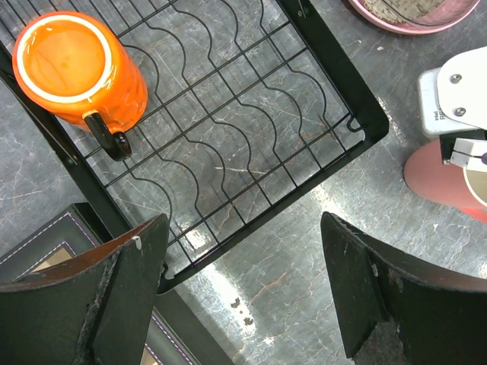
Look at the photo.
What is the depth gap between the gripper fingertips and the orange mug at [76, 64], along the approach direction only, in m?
About 0.142 m.
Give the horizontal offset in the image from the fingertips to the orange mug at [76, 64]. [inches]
Left by 5.3 in.
